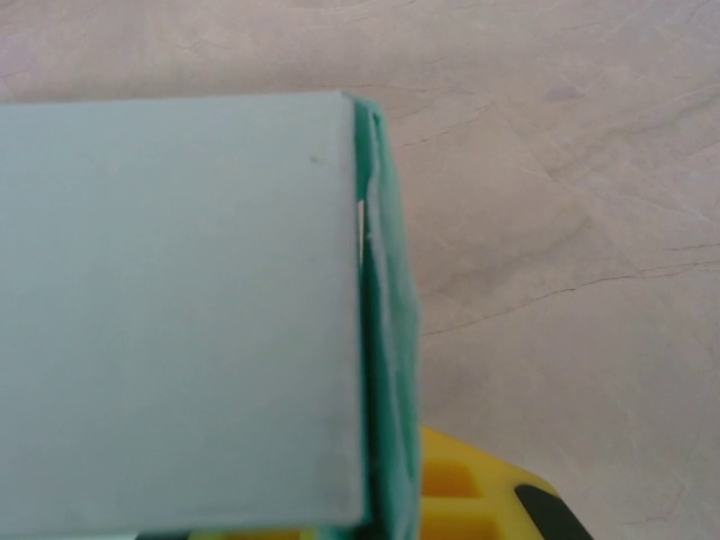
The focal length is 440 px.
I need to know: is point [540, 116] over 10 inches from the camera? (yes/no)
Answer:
No
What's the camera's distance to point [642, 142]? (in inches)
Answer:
6.3 inches.
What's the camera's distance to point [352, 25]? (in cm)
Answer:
About 20.0 centimetres from the camera.
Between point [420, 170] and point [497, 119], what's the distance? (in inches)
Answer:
Roughly 1.4 inches.
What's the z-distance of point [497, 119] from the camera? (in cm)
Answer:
Close to 17.3 centimetres.
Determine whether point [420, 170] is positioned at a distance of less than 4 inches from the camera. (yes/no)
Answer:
No
